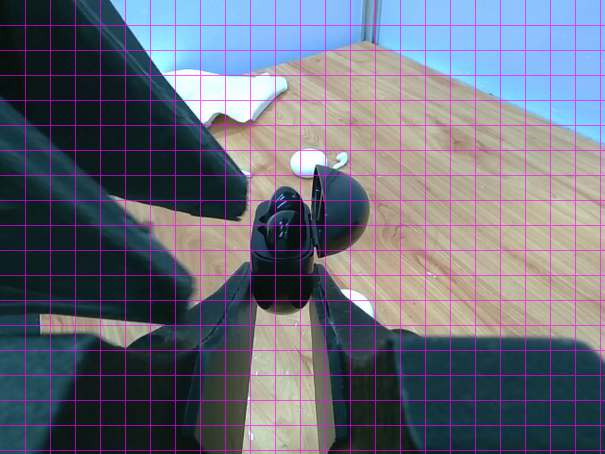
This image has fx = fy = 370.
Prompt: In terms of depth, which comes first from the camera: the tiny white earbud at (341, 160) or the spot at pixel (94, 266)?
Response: The spot at pixel (94, 266) is closer to the camera.

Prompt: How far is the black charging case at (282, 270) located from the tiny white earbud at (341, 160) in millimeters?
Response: My estimate is 408 mm.

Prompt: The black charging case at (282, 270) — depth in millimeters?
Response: 111 mm from the camera.

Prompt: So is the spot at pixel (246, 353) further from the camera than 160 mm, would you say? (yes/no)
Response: No.

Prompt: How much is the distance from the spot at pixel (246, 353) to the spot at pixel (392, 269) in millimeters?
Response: Just about 278 mm.

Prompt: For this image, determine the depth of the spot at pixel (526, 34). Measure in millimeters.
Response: Roughly 563 mm from the viewpoint.

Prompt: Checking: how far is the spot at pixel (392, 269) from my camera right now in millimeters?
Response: Roughly 370 mm from the viewpoint.

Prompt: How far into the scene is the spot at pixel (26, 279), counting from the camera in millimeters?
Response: That's 71 mm.

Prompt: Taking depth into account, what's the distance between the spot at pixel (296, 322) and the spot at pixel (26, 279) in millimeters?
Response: Looks like 278 mm.

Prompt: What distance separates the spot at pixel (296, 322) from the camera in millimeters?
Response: 333 mm, roughly.

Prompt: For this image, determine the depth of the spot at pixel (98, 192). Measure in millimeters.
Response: Looks like 66 mm.

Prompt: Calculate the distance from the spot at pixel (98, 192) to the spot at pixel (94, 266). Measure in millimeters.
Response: Close to 14 mm.

